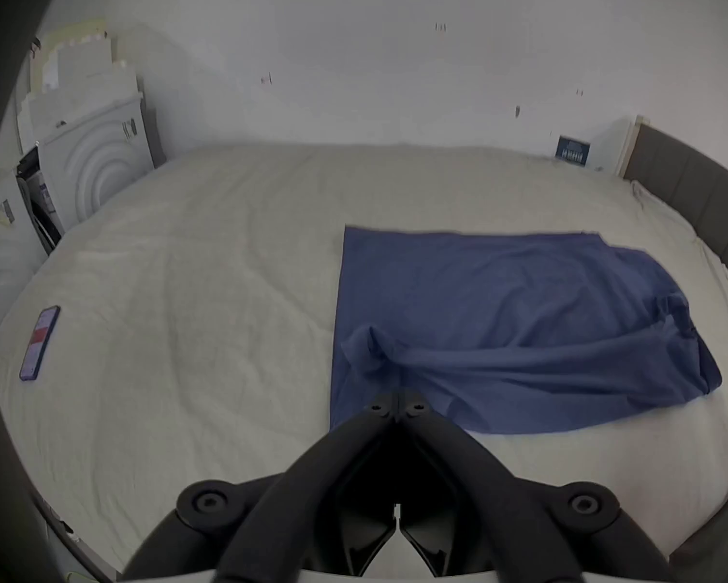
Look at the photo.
Check whether the distance from the camera to the point at 243,456 exceeds 10 centimeters.
A: No
B: Yes
B
please estimate depth for the point at 405,41
A: 37 centimeters
B: 68 centimeters
B
The point at 168,176 — depth?
A: 125 centimeters
B: 24 centimeters
C: 72 centimeters
D: 41 centimeters
C
is the point at 201,150 more distant from the lens than the point at 477,413
A: No
B: Yes
B
Give the depth of the point at 283,146 relative to the camera.
A: 53 centimeters
B: 87 centimeters
B
How far does the point at 377,121 lie from the point of view of this shot?
A: 166 centimeters
B: 90 centimeters
B
